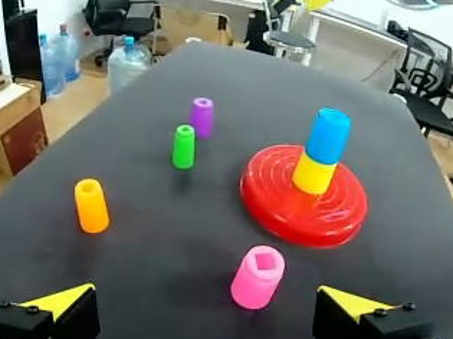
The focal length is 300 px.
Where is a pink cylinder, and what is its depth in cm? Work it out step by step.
Location: (258, 277)
Endpoints: (237, 268), (277, 286)
Apparent size = sqrt((277 - 237)^2 + (286 - 268)^2) = 44 px
Actual size ≈ 3.7 cm
Depth = focal length * actual size / apparent size = 300 * 3.7 / 44 = 25.2 cm
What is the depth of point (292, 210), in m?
0.341
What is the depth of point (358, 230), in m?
0.365
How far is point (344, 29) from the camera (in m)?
2.356
